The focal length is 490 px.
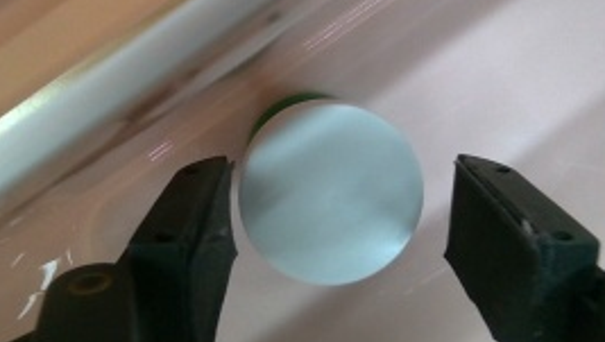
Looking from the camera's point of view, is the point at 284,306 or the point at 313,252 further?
the point at 284,306

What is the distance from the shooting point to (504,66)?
15.8 centimetres

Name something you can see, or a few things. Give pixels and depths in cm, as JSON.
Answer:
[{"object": "small round silver-topped container", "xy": [331, 193], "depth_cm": 9.4}]

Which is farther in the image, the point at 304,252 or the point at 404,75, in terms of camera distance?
the point at 404,75

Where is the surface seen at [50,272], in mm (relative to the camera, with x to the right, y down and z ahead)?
(-81, 33, 157)

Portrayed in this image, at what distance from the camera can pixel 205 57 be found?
0.146m

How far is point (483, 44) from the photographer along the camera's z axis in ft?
0.513

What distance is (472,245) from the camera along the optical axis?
0.303ft

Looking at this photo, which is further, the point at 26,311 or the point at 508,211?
the point at 26,311

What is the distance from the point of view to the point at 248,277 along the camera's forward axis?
16.4cm

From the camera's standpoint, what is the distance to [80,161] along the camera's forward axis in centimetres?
15.1

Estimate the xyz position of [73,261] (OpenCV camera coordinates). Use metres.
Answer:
(-0.073, 0.029, 0.156)

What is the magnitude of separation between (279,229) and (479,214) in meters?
0.037

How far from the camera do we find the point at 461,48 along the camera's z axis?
0.512ft

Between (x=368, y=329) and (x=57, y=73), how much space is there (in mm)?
131

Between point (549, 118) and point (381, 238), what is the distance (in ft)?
0.327

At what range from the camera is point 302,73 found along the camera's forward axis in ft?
0.498
